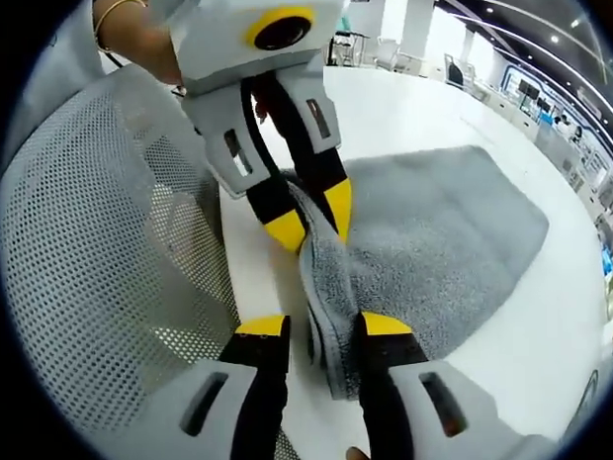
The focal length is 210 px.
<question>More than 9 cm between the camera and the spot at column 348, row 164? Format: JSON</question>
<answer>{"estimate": true}</answer>
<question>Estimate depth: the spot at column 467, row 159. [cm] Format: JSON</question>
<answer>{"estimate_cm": 21.5}</answer>
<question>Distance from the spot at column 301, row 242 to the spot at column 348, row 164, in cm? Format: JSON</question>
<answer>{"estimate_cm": 11.4}</answer>
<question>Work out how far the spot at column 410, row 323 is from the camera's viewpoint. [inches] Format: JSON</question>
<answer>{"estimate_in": 4.4}</answer>
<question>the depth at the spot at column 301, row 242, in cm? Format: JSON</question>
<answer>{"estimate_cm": 13.3}</answer>
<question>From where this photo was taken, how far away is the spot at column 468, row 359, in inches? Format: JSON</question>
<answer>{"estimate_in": 3.9}</answer>
